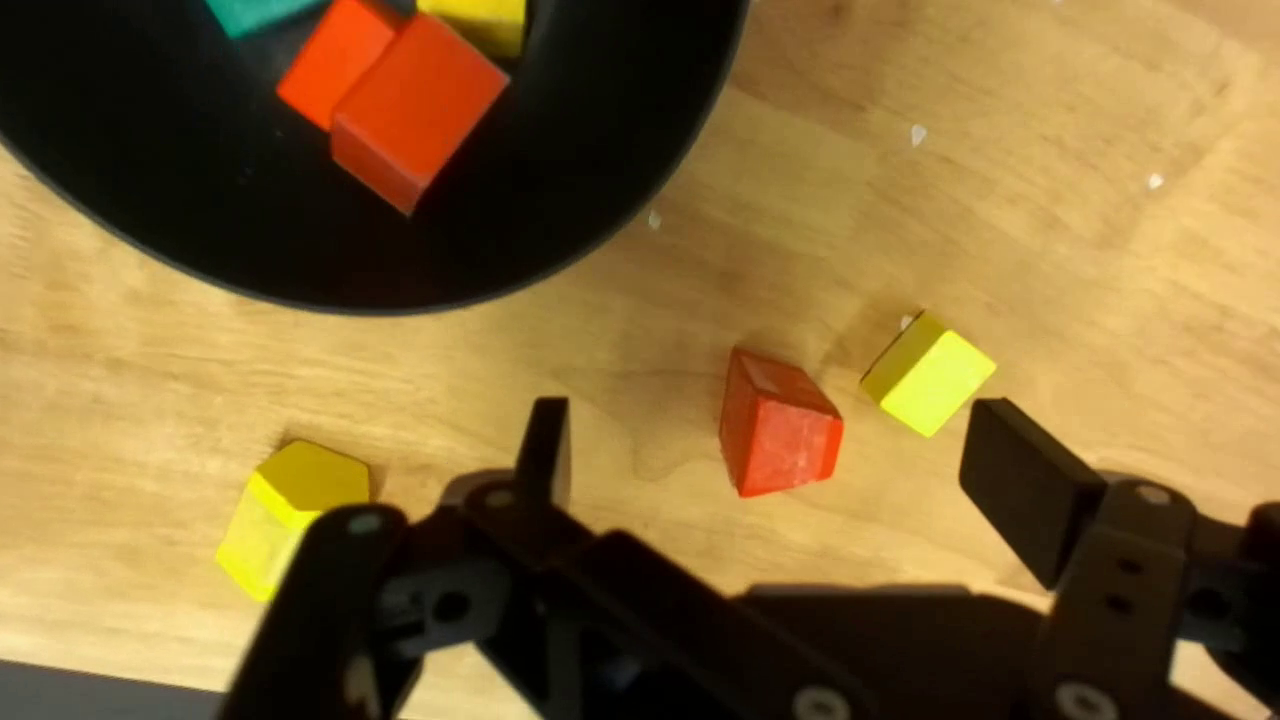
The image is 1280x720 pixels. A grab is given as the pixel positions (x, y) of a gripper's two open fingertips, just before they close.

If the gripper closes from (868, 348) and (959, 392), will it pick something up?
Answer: Yes

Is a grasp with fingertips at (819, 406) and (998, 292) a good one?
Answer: No

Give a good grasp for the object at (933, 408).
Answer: [[860, 320], [972, 410]]

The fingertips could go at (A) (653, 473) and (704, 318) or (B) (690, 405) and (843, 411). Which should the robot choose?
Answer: B

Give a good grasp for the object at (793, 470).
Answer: [[687, 454], [842, 367]]

